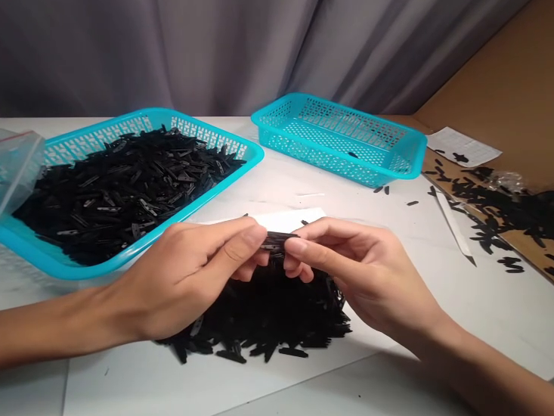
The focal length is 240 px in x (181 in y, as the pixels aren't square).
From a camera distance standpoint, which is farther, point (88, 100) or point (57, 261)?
point (88, 100)

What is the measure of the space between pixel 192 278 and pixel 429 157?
1.786 feet

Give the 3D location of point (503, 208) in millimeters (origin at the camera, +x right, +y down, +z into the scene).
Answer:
(373, -1, 438)

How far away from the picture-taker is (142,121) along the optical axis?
314 millimetres

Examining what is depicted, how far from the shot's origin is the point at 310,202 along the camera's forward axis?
353 millimetres

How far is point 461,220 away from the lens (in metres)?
0.402

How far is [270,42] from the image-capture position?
1.119 feet

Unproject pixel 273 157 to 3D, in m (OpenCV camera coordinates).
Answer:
(-0.006, -0.116, 0.398)

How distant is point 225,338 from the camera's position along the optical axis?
0.697 ft

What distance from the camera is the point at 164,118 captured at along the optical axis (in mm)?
333

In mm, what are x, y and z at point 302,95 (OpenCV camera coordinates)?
(49, -297, 464)

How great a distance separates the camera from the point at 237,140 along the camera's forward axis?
1.052 ft

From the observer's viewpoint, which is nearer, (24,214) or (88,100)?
(24,214)

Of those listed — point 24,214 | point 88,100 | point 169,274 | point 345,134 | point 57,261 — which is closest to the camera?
point 169,274

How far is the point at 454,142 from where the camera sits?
55.4 cm

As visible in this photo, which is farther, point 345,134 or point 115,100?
point 345,134

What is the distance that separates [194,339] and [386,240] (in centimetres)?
19.2

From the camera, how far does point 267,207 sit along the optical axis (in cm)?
33.2

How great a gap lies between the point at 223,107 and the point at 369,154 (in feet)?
1.046

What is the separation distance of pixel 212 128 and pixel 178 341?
1.072 feet

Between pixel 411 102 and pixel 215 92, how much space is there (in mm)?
475

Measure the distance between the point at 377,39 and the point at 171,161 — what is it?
436mm

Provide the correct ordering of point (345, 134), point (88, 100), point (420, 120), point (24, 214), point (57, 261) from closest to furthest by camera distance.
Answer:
1. point (57, 261)
2. point (24, 214)
3. point (88, 100)
4. point (345, 134)
5. point (420, 120)
